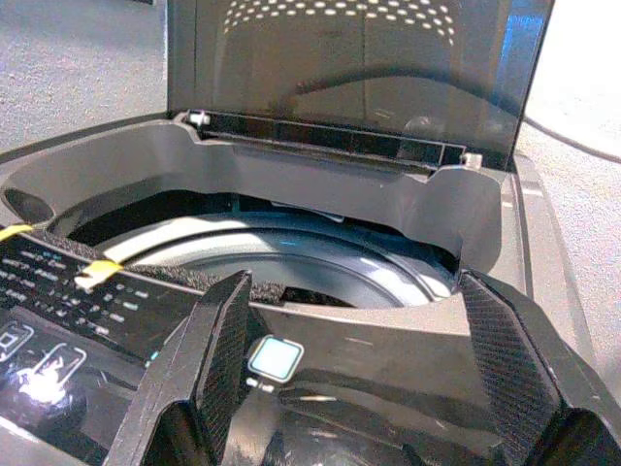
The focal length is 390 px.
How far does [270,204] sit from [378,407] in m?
0.409

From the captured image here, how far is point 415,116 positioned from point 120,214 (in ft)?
1.147

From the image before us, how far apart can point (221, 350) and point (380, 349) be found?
8.8 cm

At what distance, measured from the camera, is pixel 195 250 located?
0.516m

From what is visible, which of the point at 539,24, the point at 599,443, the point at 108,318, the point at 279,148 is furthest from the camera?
the point at 279,148

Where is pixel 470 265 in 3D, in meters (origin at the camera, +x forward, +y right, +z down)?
(0.301, 0.123, 0.030)

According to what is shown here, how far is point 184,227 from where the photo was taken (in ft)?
1.693

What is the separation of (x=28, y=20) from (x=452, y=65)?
0.494m

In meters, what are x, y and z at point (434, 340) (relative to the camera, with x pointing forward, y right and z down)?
(0.157, 0.050, 0.045)

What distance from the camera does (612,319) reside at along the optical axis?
1.752 ft

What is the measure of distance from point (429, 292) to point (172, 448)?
368 millimetres

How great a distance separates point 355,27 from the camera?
0.417 meters

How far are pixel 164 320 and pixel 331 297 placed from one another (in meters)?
0.368

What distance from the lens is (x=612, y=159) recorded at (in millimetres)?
350

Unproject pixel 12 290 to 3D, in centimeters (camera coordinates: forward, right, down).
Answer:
(18.8, -14.3, 3.1)

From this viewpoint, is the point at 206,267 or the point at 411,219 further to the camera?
the point at 206,267

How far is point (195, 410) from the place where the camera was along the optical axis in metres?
0.068

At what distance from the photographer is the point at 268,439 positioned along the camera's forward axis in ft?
0.416

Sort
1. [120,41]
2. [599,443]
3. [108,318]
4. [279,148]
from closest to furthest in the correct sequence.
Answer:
[599,443] → [108,318] → [279,148] → [120,41]

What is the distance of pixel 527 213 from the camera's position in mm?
266

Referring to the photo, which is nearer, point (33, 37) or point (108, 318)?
point (108, 318)

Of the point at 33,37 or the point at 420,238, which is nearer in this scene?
the point at 420,238

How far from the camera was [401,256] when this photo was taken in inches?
17.97
